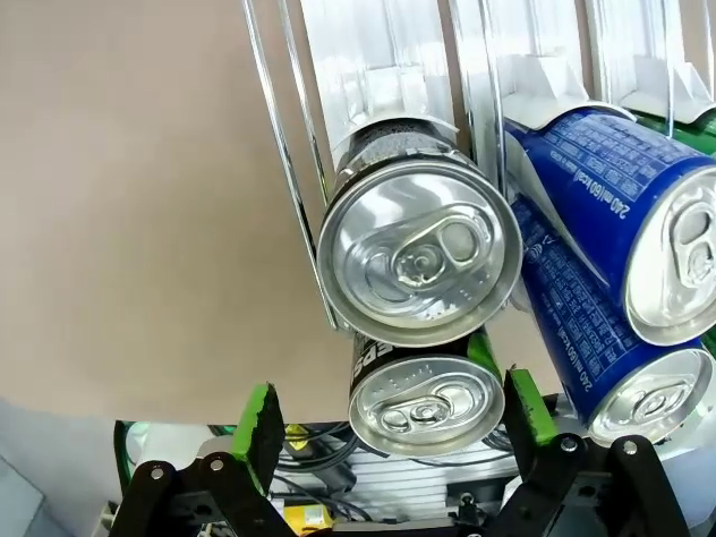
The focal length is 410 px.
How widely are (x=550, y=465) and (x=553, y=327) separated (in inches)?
2.47

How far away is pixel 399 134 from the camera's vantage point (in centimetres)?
12.3

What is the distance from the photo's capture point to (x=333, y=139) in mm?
201

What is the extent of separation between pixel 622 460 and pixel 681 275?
4.8cm

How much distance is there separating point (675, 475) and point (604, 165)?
2.477ft

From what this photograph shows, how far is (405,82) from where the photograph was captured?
171 millimetres

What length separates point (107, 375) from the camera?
12.13 inches

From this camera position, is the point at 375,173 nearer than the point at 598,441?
Yes

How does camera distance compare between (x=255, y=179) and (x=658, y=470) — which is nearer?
(x=658, y=470)

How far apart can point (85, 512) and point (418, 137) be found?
4072 mm

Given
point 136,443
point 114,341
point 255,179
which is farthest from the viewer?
point 136,443

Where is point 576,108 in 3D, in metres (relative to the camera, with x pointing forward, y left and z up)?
(0.130, -0.081, 0.060)

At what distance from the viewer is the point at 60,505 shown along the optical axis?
261.0 cm

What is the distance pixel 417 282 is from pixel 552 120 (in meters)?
0.09

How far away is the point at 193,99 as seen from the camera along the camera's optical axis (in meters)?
0.20

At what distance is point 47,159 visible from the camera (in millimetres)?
212

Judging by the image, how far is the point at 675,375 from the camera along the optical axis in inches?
3.75

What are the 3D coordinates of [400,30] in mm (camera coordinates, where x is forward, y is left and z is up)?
(172, -20, 113)

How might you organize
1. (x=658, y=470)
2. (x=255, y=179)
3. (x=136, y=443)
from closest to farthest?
(x=658, y=470), (x=255, y=179), (x=136, y=443)

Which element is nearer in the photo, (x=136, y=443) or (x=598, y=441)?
(x=598, y=441)

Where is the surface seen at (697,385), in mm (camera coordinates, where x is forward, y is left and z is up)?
(98, -112, -38)

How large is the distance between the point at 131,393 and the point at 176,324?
111 millimetres

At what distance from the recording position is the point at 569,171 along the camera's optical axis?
0.367 ft
